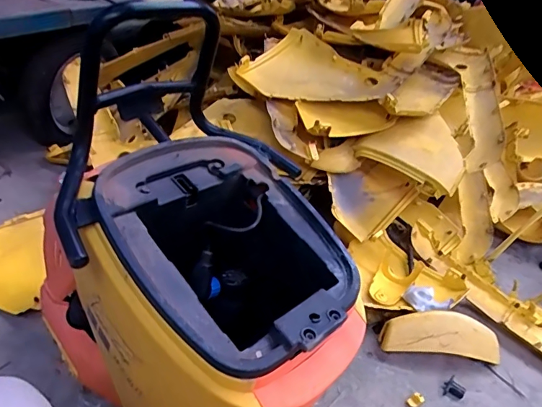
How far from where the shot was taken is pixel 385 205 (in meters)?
1.369

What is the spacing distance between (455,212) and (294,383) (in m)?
1.439

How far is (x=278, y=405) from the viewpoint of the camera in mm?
416

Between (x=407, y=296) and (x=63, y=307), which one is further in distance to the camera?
(x=407, y=296)

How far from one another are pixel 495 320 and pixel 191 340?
1107 millimetres

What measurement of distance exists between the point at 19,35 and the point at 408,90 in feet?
4.209

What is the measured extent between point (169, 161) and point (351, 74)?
1.082 metres

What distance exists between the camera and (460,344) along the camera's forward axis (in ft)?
3.492

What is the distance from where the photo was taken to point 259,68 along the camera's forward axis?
4.944 ft

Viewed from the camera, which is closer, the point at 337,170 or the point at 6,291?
the point at 6,291

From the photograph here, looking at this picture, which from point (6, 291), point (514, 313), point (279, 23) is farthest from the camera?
point (279, 23)

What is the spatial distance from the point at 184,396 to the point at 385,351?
0.783 meters

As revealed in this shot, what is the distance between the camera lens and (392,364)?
1067mm

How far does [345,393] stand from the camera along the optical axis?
38.77 inches

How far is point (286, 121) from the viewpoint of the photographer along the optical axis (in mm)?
1419

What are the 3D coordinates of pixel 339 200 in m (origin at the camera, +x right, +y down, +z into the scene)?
(0.215, -0.010, 1.363)

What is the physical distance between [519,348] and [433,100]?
0.810 m

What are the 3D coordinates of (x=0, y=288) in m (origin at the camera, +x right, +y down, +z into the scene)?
(-0.675, 0.211, 1.074)

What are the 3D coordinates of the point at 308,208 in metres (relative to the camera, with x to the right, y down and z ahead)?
(0.050, 0.006, 0.575)

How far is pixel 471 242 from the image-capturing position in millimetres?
1498

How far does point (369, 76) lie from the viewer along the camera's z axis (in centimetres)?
148.7

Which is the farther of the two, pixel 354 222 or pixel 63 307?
pixel 354 222

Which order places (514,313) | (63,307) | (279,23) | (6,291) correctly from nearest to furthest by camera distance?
(63,307) → (6,291) → (514,313) → (279,23)
